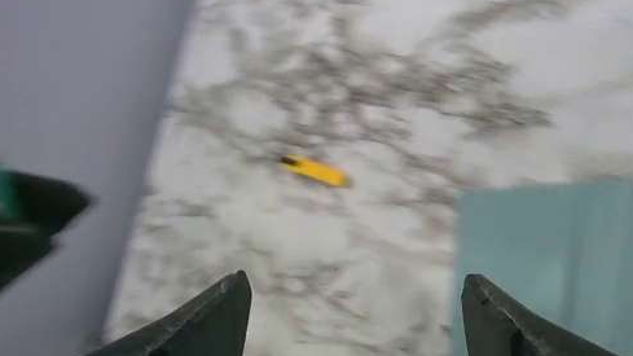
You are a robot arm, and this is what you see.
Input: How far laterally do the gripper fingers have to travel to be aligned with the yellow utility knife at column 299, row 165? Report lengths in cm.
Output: 6.8 cm to the left
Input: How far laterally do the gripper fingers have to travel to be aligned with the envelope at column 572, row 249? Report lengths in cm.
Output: 14.0 cm to the right
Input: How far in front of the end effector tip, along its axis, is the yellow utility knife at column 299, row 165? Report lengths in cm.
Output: 29.3 cm
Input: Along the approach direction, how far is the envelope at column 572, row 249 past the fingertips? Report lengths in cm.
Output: 12.3 cm
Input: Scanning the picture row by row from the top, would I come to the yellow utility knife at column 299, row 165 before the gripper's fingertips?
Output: yes
